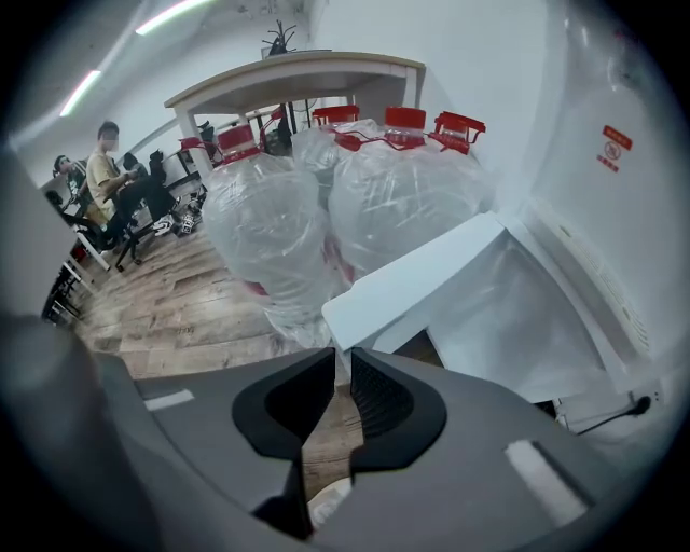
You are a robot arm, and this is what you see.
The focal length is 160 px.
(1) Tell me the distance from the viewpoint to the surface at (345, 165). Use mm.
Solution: 223 millimeters
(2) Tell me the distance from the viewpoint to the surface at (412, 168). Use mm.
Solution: 183 millimeters
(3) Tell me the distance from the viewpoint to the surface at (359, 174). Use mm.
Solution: 207 millimeters
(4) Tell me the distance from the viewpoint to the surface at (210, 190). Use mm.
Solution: 208 millimeters
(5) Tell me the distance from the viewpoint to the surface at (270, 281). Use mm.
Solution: 309 millimeters
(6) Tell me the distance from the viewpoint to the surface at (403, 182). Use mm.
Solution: 192 millimeters
